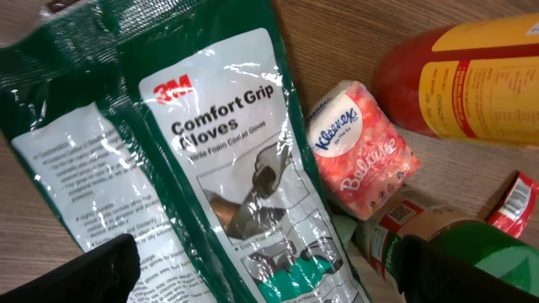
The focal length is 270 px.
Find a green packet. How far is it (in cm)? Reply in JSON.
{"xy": [154, 129], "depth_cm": 12.0}
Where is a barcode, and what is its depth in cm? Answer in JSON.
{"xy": [515, 204], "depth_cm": 22.3}
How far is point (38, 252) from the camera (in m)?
0.165
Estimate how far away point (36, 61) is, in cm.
12.7
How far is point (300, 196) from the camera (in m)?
0.144
